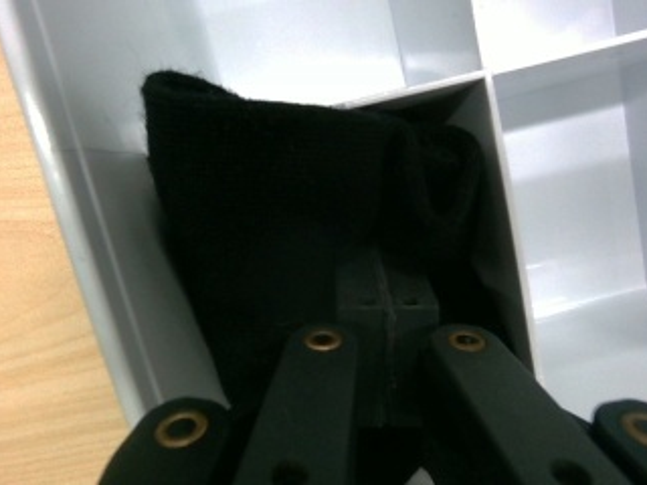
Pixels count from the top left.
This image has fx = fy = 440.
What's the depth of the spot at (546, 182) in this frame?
13.1 cm
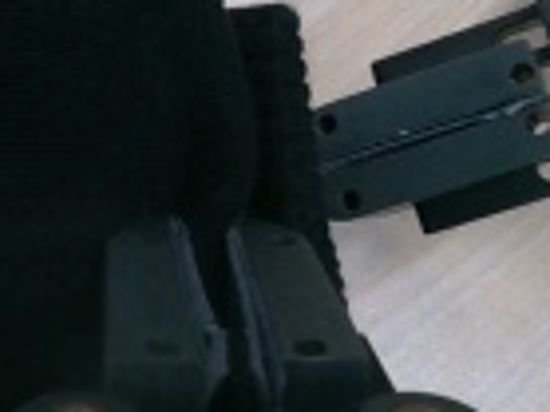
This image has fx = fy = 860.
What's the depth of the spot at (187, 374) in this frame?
7.4 cm
